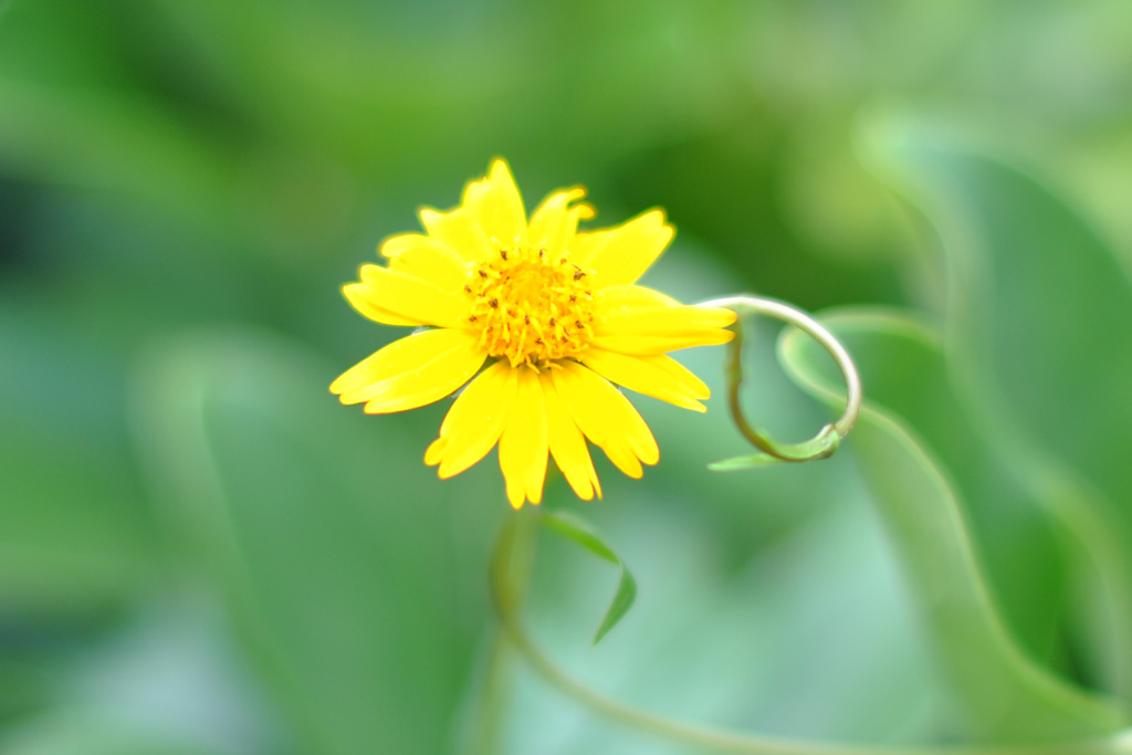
Which would the camera see as farther away: the green leaf located at (x=945, y=554) or the yellow disc floret located at (x=531, y=307)?
Answer:
The green leaf
Does the yellow flower located at (x=527, y=336) surpass 12 millimetres in width?
Answer:
Yep
To grasp the curved stem loop located at (x=736, y=381), what opening width is needed? Roughly is fine. Say it as you would aloud.
Answer:
Eleven millimetres
How much is the distance from the yellow flower located at (x=527, y=336) to the curved stem loop located at (x=736, y=381)? Roughly is fine. Say it as you would aloud.
Answer:
Fourteen millimetres
If I drew a straight line from the green leaf located at (x=945, y=554) to the yellow disc floret located at (x=531, y=307), how long would it be? Roughly is fine. Say it as you would aloud.
Answer:
Forty-seven millimetres
